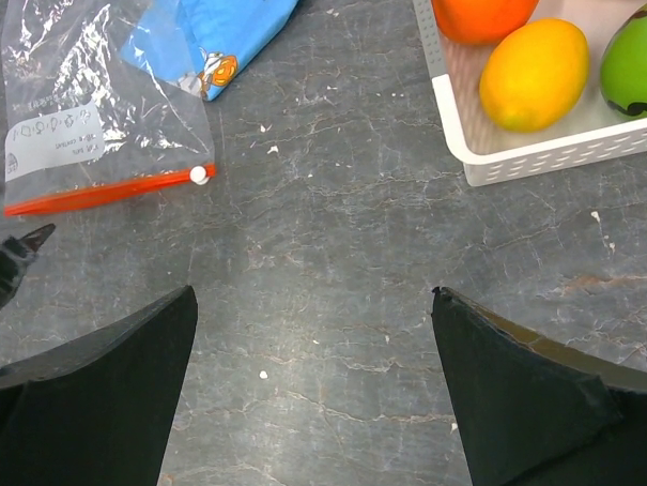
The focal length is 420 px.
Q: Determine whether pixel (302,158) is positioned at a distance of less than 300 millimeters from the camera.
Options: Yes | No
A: No
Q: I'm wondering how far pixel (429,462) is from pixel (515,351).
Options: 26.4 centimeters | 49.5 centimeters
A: 26.4 centimeters
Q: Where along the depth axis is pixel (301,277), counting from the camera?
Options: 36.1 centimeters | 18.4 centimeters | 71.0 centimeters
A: 36.1 centimeters
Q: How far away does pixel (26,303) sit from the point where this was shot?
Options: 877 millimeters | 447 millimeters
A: 447 millimeters
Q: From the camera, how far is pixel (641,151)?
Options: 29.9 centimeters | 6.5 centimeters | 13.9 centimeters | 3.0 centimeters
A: 29.9 centimeters
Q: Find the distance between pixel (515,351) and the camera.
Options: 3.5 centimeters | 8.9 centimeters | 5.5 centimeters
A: 8.9 centimeters
